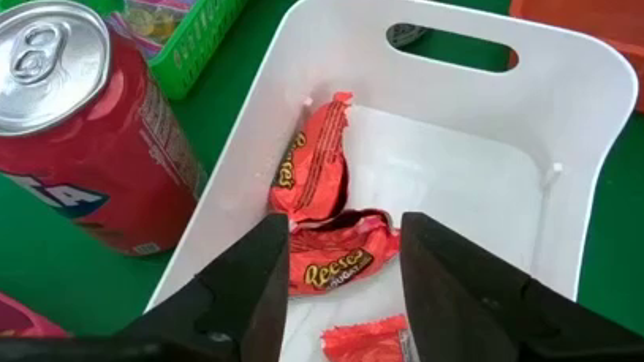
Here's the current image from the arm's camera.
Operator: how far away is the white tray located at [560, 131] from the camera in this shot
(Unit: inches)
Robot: From the viewpoint of this photo, the white tray located at [560, 131] is 9.3 in away.
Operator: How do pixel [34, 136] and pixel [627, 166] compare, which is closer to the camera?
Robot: Checking pixel [34, 136] against pixel [627, 166], the one with less depth is pixel [34, 136].
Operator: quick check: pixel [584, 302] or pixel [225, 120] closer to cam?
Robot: Of pixel [584, 302] and pixel [225, 120], the camera is closer to pixel [584, 302].
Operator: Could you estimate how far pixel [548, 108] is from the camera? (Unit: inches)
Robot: Seen from the camera, pixel [548, 108] lies at a depth of 9.2 in.
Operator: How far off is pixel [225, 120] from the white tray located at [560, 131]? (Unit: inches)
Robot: In the real scene, the white tray located at [560, 131] and pixel [225, 120] are separated by 6.7 in, point to point.
